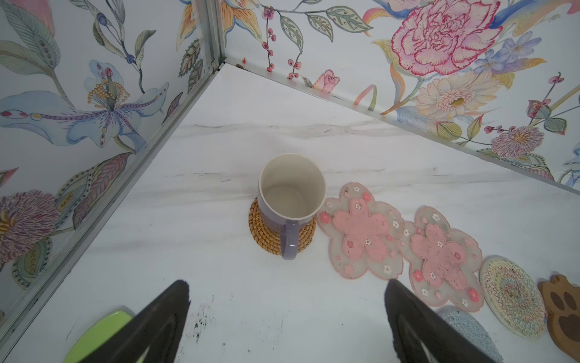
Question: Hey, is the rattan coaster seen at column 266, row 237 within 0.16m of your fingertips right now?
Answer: nope

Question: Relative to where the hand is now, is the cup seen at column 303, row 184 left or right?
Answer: Right for the cup seen at column 303, row 184.

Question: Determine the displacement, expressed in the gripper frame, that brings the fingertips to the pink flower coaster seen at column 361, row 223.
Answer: It's 0.129m to the right, 0.133m down and 0.211m forward in the gripper's frame.

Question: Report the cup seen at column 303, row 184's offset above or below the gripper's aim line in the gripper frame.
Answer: The gripper's vertical error to the cup seen at column 303, row 184, expressed in its own frame, is 0.060m down.

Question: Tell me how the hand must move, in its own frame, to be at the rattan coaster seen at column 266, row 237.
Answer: The fingertips will meet the rattan coaster seen at column 266, row 237 after a gripper-frame move of 0.027m to the left, 0.125m down and 0.174m forward.

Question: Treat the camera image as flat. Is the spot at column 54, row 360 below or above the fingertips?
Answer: The spot at column 54, row 360 appears below the fingertips in the camera image.

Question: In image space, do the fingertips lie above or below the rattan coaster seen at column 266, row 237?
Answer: In the picture, the fingertips are below the rattan coaster seen at column 266, row 237.

